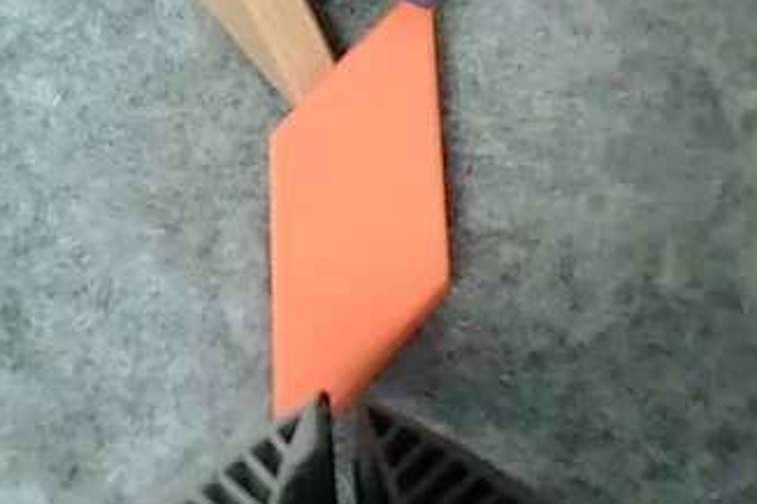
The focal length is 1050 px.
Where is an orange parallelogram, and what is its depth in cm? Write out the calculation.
Pixel: (363, 212)
Edge pixels: (355, 46), (361, 389)
Size in the image = sqrt((361 - 355)^2 + (389 - 46)^2) = 343 px
True size: about 4.8 cm
Distance from the camera = focal length * true size / size in the image = 1050 * 4.8 / 343 = 14.7 cm
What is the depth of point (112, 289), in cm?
15.1
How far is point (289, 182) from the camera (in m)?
0.14
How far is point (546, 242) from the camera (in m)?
0.15
